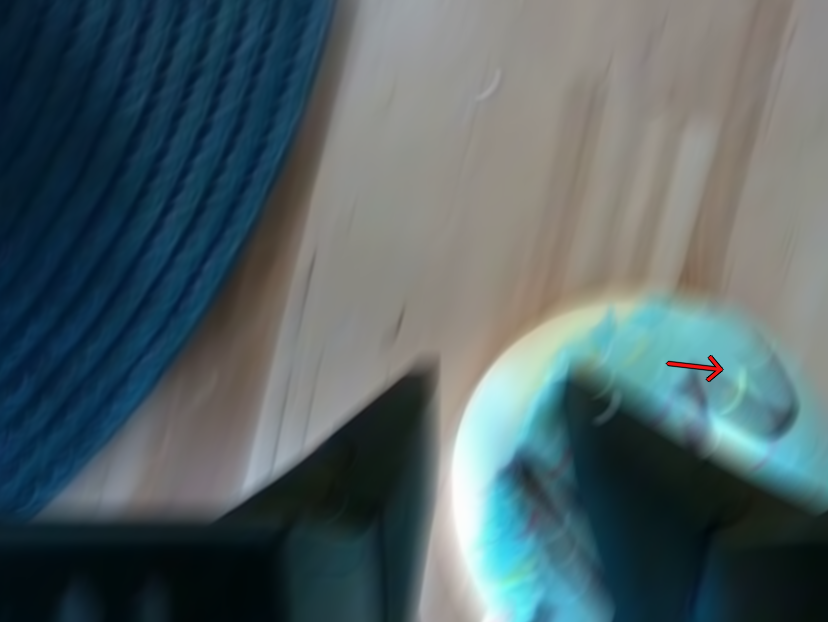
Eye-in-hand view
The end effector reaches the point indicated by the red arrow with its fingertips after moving 4 cm to the right, 0 cm up and 1 cm forward.
